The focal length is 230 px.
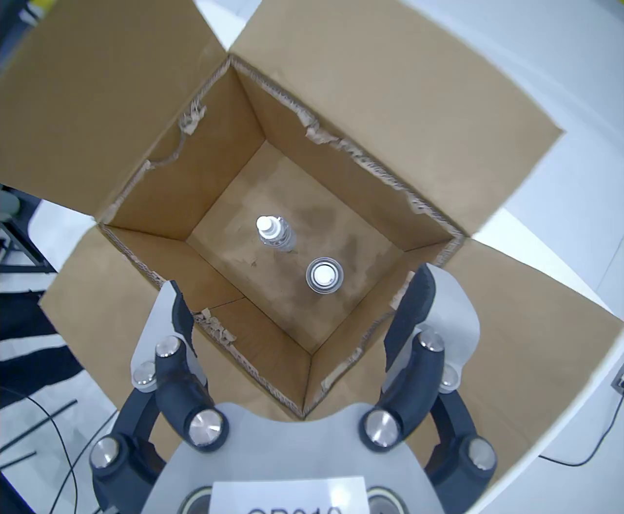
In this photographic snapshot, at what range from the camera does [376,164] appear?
0.224 meters

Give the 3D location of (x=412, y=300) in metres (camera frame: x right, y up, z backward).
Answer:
(0.043, -0.019, -0.092)

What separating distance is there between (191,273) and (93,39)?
9.52 inches

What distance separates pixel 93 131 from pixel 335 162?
23.1 cm

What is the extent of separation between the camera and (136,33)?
0.570 feet

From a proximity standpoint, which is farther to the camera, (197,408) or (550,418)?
(550,418)

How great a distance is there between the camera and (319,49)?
0.217m

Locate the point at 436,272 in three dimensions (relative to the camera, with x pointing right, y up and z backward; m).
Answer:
(0.052, -0.008, -0.092)

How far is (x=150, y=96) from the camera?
8.39 inches

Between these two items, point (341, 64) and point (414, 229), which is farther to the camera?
point (414, 229)

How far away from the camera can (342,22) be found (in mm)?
209

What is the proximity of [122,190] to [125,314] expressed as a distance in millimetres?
133

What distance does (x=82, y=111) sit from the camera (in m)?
0.181

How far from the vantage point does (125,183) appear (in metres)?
0.249

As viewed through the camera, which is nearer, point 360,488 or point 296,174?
point 360,488

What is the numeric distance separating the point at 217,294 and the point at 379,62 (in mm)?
314

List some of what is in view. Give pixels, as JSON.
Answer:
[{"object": "round can", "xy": [325, 275]}, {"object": "small clear bottle", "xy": [273, 234]}]

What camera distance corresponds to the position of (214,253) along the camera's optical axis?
39.0 cm
